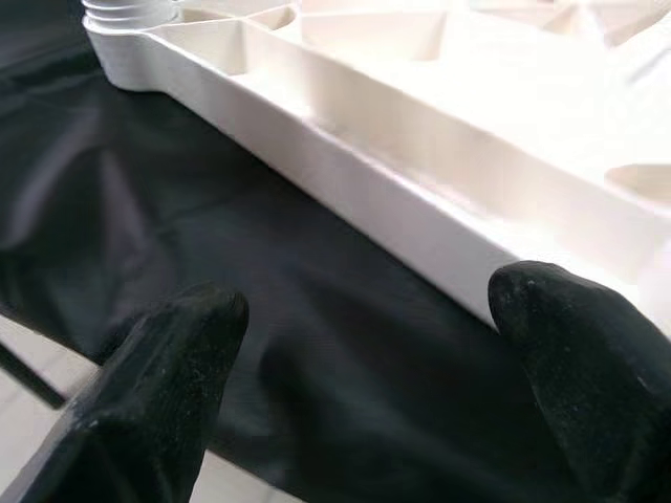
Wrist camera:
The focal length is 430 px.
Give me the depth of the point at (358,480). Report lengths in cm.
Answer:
10.9 cm
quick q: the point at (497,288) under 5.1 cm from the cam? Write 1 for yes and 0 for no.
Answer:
0
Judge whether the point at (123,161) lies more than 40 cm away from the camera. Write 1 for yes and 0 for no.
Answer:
0
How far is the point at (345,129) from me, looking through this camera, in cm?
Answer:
18.2 cm
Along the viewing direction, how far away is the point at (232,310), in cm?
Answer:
9.1 cm
